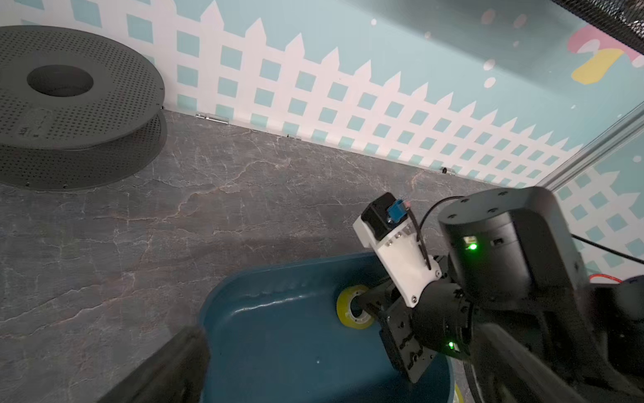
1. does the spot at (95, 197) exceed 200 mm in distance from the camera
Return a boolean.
true
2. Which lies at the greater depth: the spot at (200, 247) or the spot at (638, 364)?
That's the spot at (200, 247).
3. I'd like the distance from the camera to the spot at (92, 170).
Approximately 344 mm.
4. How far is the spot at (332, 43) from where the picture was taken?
The depth is 421 mm.
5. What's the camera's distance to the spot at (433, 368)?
319 mm, roughly.
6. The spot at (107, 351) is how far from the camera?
264 mm, roughly.
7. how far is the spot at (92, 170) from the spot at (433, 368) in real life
My estimate is 454 mm.
